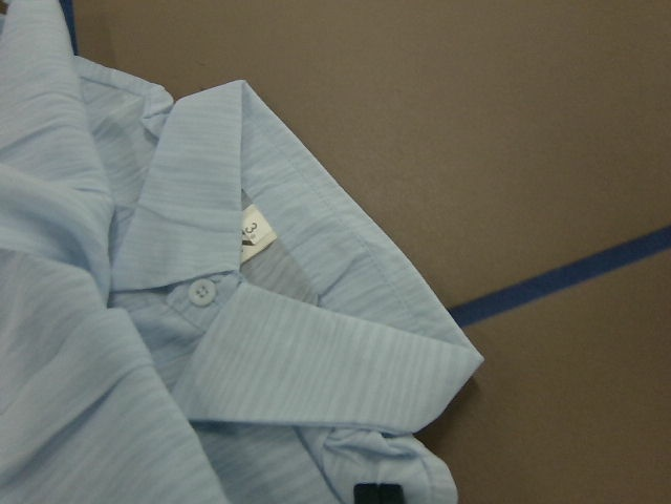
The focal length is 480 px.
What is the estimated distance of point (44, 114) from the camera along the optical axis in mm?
246

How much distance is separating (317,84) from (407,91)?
5.2cm

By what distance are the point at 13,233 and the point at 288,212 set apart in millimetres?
121

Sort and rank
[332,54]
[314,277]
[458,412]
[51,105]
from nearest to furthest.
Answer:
[458,412]
[314,277]
[51,105]
[332,54]

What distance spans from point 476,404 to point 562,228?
92 mm

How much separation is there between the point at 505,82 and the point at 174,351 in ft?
0.728

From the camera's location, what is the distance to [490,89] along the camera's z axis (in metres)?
0.268

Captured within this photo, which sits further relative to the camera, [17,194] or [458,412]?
[17,194]

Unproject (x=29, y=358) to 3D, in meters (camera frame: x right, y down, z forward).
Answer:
(-0.119, 0.042, 0.188)

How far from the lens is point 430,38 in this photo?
0.961 ft

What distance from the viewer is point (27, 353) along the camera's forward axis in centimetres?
18.9

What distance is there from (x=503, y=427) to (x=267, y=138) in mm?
173

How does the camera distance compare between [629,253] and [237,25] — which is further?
[237,25]

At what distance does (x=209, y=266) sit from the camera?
216mm

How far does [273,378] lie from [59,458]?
76 mm

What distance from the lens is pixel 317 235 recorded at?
0.219 meters

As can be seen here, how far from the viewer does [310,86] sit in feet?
0.923

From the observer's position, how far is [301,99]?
27.7 cm

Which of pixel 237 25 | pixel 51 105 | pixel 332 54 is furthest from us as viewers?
pixel 237 25

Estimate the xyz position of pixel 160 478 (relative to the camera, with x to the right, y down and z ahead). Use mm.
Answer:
(-56, 73, 155)

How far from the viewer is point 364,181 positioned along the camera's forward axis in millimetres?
245

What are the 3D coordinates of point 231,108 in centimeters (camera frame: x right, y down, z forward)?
(-5.6, -7.6, 25.9)
